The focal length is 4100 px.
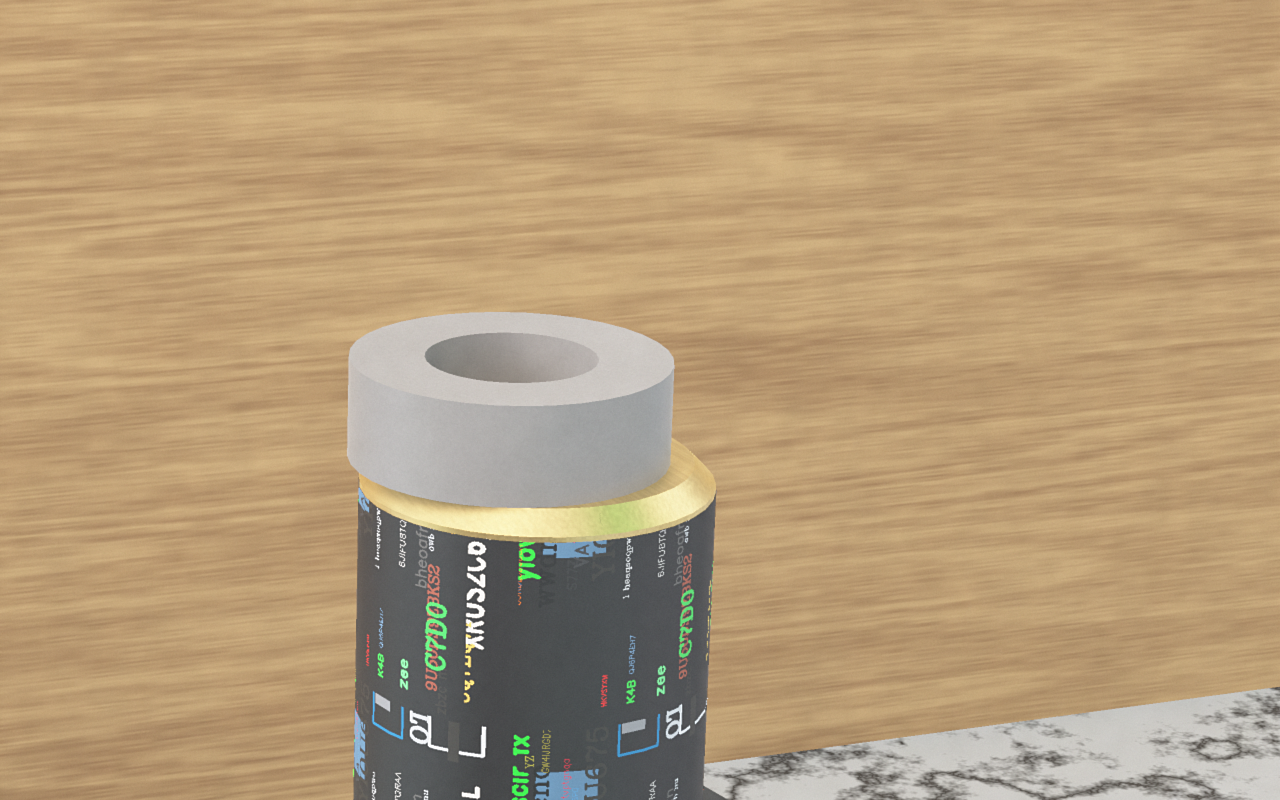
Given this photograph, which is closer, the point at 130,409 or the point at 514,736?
the point at 514,736

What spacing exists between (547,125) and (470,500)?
9.222 ft

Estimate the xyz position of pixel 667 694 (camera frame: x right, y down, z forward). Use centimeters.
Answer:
(0.5, 5.4, 74.8)

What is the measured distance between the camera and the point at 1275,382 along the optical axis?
12.847ft

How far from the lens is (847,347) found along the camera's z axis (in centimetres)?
371.3

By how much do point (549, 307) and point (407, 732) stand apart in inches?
111.67

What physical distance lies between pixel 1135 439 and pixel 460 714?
3.170 metres

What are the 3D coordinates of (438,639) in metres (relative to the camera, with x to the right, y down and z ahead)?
(-0.036, 0.043, 0.737)

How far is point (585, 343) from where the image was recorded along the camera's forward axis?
2.499ft

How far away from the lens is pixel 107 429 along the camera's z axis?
344.4cm

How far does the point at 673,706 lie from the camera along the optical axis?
750mm

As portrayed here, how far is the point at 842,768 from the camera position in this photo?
148.86 inches

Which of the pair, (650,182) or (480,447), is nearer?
(480,447)

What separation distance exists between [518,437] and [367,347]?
4.4 cm

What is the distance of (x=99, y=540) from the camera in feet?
11.386

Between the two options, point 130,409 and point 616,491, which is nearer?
point 616,491

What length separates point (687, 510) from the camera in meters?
0.742

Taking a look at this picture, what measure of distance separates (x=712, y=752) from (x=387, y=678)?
304.6 cm

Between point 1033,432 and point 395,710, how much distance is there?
10.172ft

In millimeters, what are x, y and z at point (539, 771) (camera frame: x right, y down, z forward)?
(-18, 67, 740)

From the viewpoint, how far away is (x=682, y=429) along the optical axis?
12.034 ft
